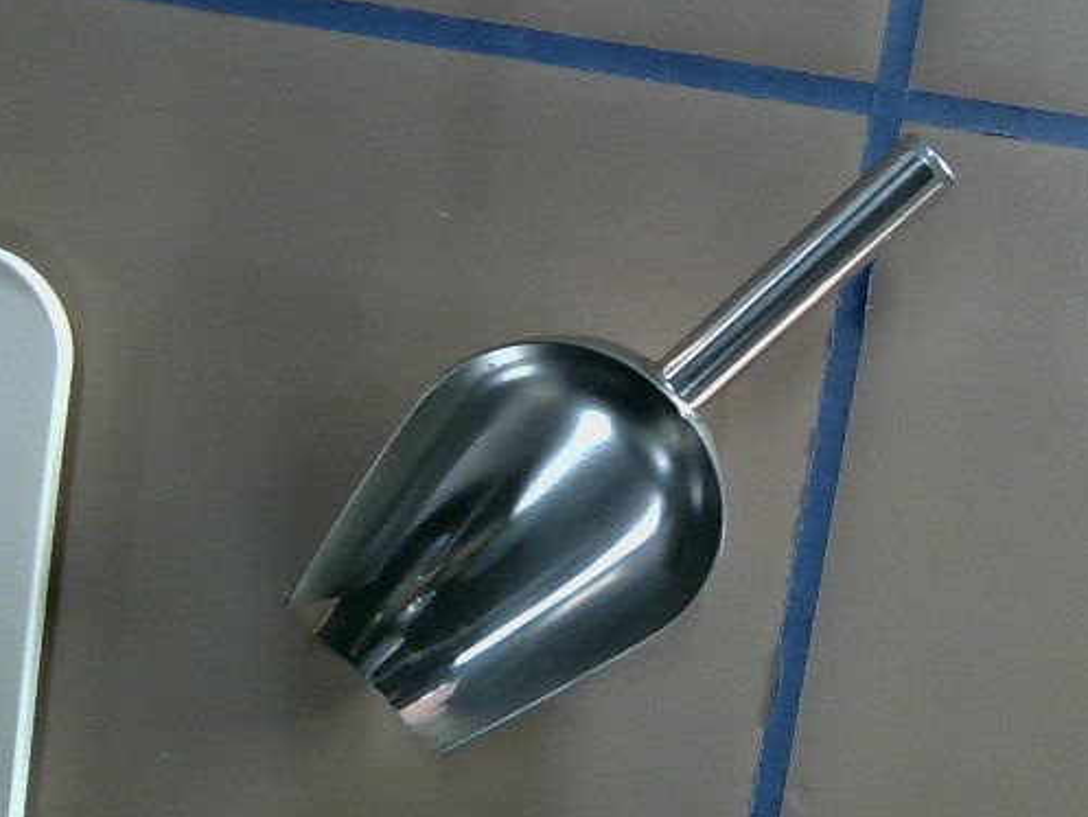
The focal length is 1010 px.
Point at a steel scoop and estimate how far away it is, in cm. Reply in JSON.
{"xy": [517, 539], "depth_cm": 30.3}
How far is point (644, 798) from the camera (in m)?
0.341
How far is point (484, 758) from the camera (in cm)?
34.0
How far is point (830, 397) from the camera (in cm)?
32.8
